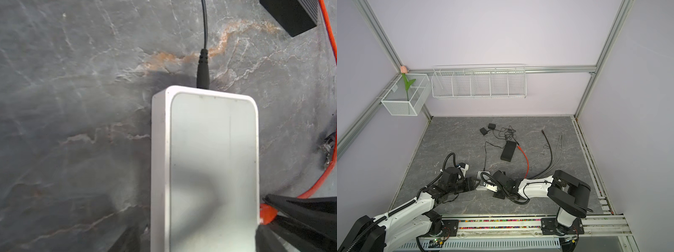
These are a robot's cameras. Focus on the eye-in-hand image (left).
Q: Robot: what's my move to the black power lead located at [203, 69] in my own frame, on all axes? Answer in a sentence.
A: 0.9 centimeters to the right, 6.0 centimeters up and 7.6 centimeters forward to get there.
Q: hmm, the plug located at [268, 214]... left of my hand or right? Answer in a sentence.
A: Pretty sure it's right.
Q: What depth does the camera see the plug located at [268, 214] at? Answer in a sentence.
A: Its depth is about 15.2 centimeters.
